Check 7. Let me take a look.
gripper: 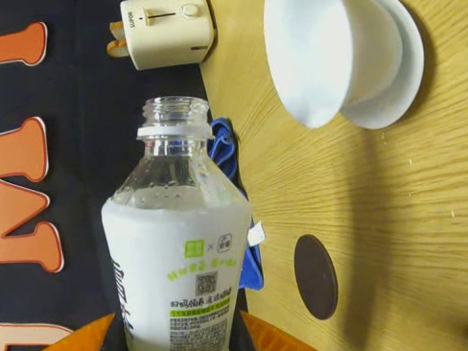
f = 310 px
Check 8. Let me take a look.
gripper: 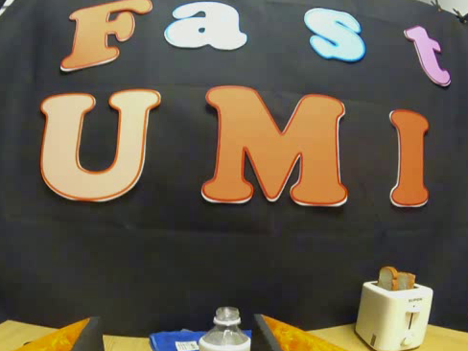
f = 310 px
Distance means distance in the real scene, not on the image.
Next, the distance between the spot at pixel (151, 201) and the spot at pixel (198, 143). Roughly 18.0 centimetres
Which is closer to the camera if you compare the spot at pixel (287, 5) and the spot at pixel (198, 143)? The spot at pixel (198, 143)
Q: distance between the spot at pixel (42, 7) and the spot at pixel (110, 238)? Roughly 90.0 centimetres
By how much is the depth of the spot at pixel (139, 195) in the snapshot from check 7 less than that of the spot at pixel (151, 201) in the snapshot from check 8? 54.6 centimetres
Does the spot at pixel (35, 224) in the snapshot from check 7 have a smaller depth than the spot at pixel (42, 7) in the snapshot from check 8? Yep
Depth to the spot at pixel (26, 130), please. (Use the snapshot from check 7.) Roughly 54.7 centimetres
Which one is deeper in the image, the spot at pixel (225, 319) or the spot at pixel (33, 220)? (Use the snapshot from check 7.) The spot at pixel (33, 220)
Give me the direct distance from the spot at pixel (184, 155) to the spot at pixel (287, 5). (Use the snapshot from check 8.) Roughly 67.0 centimetres
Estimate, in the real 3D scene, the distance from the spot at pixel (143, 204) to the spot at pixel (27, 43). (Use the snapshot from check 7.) Roughly 76.1 centimetres
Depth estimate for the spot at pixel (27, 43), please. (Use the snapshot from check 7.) Roughly 56.1 centimetres
